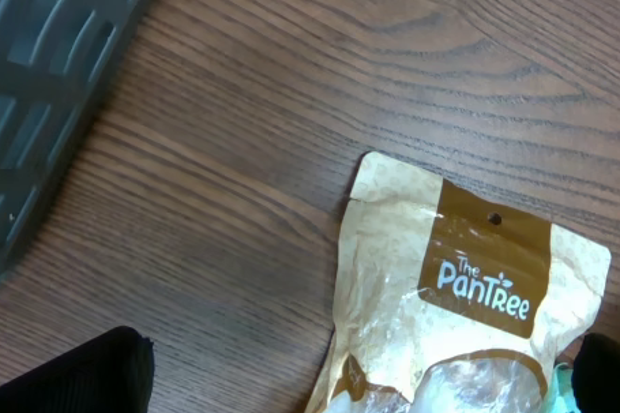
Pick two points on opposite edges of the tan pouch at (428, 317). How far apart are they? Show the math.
Actual size ~ 12.3 cm
Edges: (335, 295), (562, 349)
Apparent size = sqrt((562 - 335)**2 + (349 - 295)**2) = 233 px
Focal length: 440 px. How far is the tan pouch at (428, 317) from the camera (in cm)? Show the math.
Depth = focal length * actual size / apparent size = 440 * 12.3 / 233 = 23.2 cm
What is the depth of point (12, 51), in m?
0.131
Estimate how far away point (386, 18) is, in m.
0.230
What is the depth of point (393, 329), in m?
0.208
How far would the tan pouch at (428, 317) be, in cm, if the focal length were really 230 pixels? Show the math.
Depth = focal length * actual size / apparent size = 230 * 12.3 / 233 = 12.1 cm
